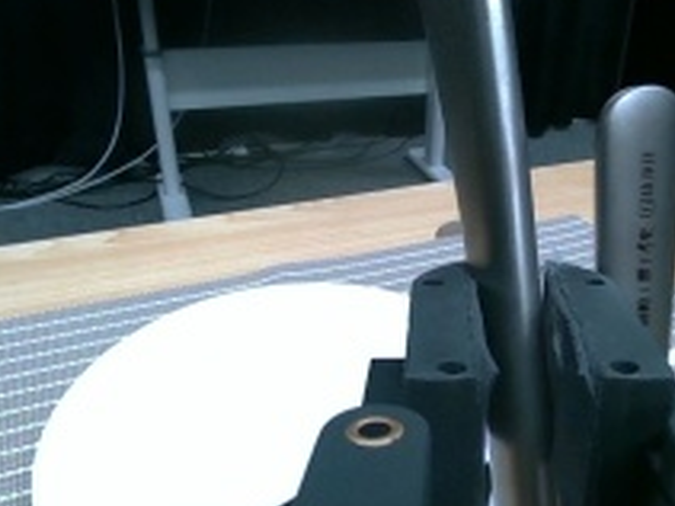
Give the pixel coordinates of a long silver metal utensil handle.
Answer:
(487, 171)

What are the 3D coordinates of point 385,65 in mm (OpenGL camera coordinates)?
(136, 503, -1899)

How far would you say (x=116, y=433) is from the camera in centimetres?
29.8

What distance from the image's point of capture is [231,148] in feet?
7.009

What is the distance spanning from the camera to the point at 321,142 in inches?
87.72

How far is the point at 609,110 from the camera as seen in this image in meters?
0.094

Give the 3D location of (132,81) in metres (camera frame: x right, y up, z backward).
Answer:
(-0.519, 0.441, -1.918)

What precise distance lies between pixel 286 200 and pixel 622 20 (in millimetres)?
1339

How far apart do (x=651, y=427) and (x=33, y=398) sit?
12.48 inches

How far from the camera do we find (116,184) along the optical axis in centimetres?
196.7

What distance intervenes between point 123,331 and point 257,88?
59.58 inches

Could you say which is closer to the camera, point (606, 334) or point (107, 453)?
point (606, 334)

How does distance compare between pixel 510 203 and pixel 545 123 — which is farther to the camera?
pixel 545 123

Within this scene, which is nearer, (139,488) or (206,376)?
(139,488)

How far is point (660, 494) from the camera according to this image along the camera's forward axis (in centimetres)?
6.6

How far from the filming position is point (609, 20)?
227.0 cm

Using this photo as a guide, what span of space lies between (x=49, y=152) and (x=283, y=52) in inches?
26.92

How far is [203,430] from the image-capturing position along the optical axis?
304mm
